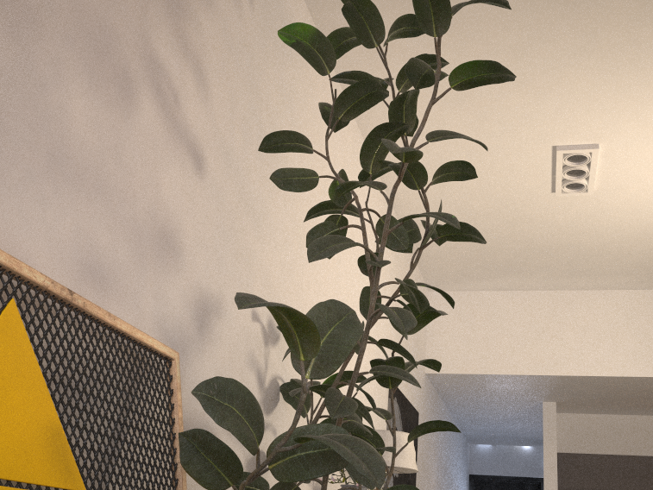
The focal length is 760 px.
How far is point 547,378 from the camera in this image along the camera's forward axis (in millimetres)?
6952

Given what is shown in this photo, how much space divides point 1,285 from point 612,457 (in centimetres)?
754

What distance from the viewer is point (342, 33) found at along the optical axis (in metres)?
3.03

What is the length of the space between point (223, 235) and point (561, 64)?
87.0 inches

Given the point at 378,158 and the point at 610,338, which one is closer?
the point at 378,158

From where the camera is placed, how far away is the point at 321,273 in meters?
3.87

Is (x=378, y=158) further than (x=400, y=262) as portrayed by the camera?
No

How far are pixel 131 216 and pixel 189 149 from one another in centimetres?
43

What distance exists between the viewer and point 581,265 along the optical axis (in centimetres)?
649

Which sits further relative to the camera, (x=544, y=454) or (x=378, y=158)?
(x=544, y=454)

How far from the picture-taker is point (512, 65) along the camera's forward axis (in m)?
4.01

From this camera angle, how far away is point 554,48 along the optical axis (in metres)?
3.84

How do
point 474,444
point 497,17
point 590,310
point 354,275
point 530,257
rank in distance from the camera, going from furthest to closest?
point 474,444 → point 590,310 → point 530,257 → point 354,275 → point 497,17

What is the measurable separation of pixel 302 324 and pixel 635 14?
2.83 m

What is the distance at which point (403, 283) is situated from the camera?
211cm

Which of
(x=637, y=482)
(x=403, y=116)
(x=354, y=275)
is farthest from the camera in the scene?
(x=637, y=482)

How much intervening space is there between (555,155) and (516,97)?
73cm

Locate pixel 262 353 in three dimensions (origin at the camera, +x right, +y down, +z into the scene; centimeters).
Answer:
(-25, 43, 304)

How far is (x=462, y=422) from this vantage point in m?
9.52

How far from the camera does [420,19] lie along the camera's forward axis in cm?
206

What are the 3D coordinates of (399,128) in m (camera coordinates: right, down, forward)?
(0.25, -0.40, 2.65)

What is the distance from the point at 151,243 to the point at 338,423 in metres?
0.74

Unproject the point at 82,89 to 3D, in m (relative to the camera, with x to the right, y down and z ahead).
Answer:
(-0.59, -0.38, 1.91)
